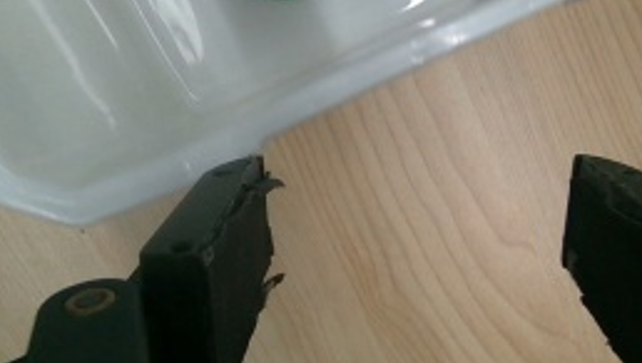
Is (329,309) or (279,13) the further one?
(329,309)

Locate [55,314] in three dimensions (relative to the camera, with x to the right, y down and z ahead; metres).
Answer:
(-0.031, 0.016, 0.067)

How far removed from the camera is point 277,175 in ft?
0.78

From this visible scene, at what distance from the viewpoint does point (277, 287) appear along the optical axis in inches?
9.82

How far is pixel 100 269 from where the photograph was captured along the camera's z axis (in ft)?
0.81

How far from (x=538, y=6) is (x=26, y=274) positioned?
0.23 metres

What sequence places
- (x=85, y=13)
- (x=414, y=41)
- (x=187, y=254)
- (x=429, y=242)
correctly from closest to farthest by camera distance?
(x=187, y=254) → (x=414, y=41) → (x=85, y=13) → (x=429, y=242)

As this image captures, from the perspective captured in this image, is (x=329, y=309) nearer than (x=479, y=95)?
No

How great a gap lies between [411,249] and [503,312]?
0.06 meters

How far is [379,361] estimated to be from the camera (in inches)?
10.12

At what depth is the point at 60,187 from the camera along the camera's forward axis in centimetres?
11.1

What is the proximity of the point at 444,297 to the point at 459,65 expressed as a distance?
4.20 inches

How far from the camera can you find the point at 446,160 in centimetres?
23.7

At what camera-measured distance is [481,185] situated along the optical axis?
0.24m

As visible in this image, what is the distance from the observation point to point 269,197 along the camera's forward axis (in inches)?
9.47

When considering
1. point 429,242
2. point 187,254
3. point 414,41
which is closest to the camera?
point 187,254

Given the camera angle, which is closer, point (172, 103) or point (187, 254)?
point (187, 254)

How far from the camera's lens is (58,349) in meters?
0.06

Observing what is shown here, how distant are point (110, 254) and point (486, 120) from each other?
175 millimetres

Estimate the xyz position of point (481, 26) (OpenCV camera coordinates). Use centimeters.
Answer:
(3.2, -3.1, 10.4)

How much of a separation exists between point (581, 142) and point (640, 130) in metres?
0.03

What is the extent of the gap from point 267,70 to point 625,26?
15.8cm

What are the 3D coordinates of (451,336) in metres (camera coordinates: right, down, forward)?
(0.063, 0.074, 0.255)
